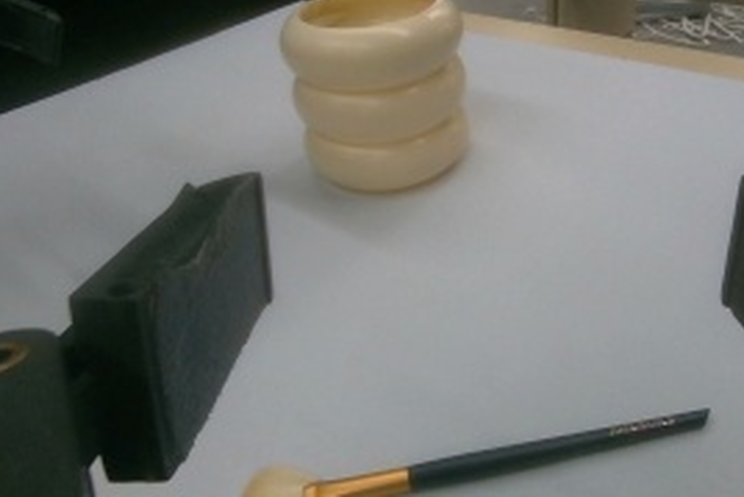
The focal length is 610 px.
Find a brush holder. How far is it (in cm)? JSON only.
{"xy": [373, 34], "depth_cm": 30.4}
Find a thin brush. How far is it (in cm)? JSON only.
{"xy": [476, 465], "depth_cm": 20.2}
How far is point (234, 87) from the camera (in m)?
0.498
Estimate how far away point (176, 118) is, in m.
0.460
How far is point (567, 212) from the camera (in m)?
0.324
